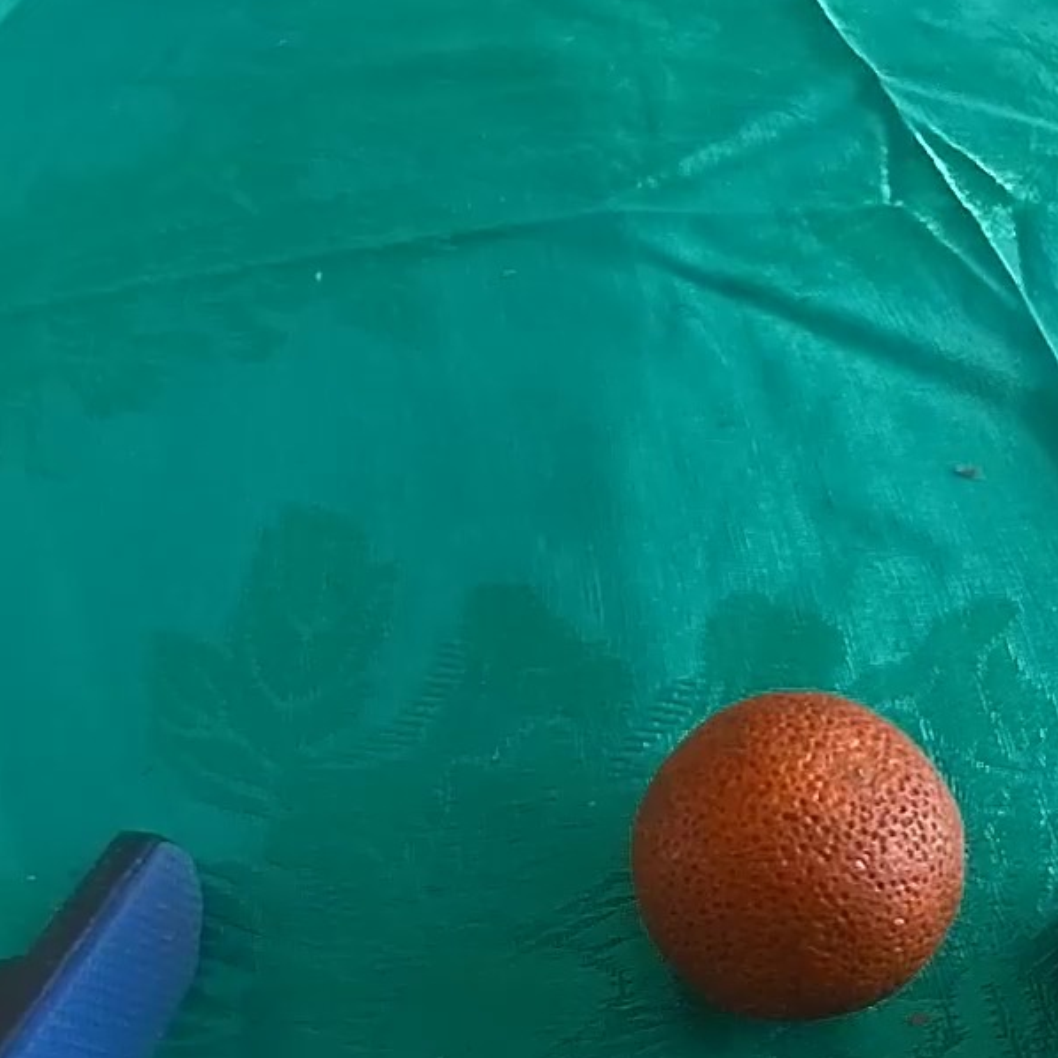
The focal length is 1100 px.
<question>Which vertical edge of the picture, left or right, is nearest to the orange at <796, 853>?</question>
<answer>right</answer>
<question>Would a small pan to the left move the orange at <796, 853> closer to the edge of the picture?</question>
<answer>yes</answer>
